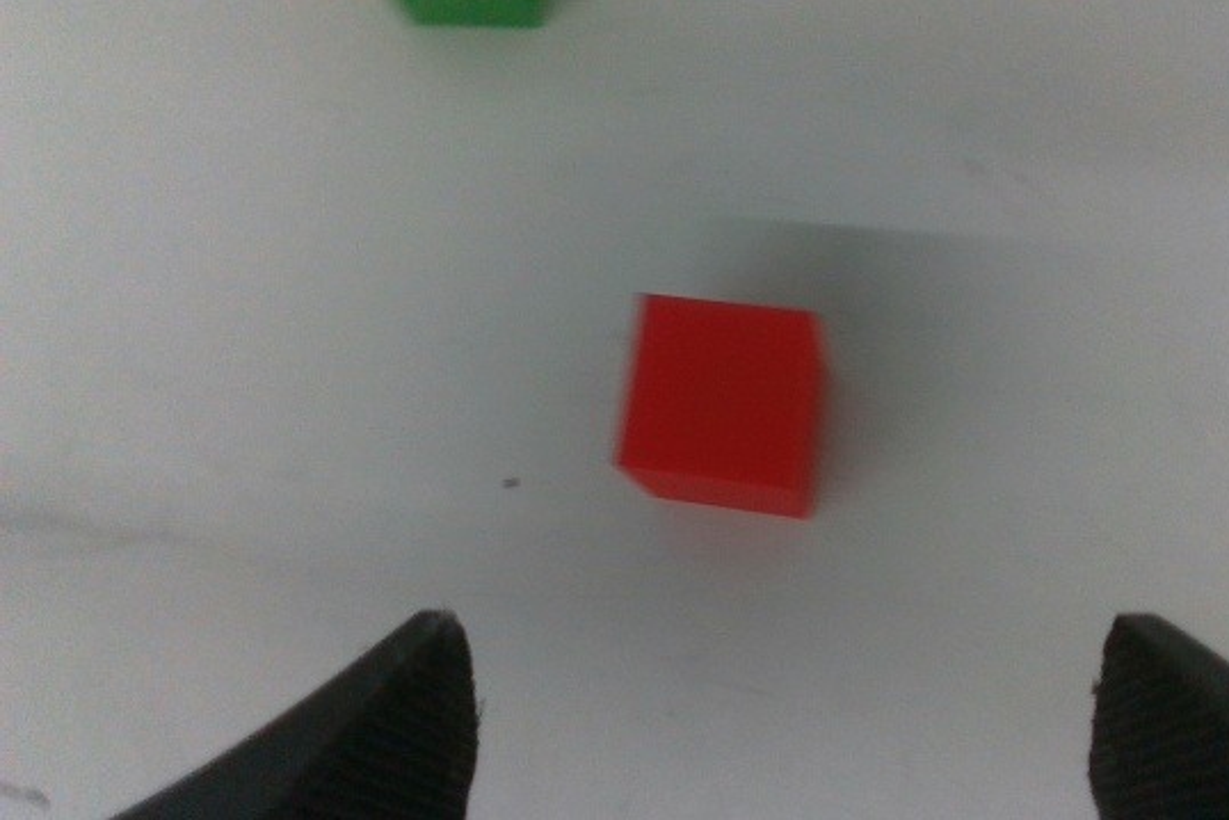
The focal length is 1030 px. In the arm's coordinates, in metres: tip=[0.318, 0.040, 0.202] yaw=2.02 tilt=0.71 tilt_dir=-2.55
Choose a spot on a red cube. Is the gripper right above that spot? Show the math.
Red cube: pixel (718, 435)
Spot straight below the gripper: (830, 752)
Gap right in the picture ≈ -0.024 m
Gap up in the picture ≈ 0.076 m
Picture right, in the arm's axes = (cos(yaw), sin(yaw)) = (cos(2.02), sin(2.02)) = (-0.434, 0.901)
Picture up, in the arm's axes = (-sin(yaw), cos(yaw)) = (-0.901, -0.434)
Move = gap right × picture right + gap up × picture up = -0.024 × (-0.434, 0.901) + 0.076 × (-0.901, -0.434) = (-0.058, -0.055) m
Goal = tip + move = (0.318, 0.040) + (-0.058, -0.055) = (0.260, -0.015) m
Length of the move = √((-0.058)² + (-0.055)²) = 0.080 m
Lined up (within 0.02 m)? 0.080 ≥ 0.02, so no
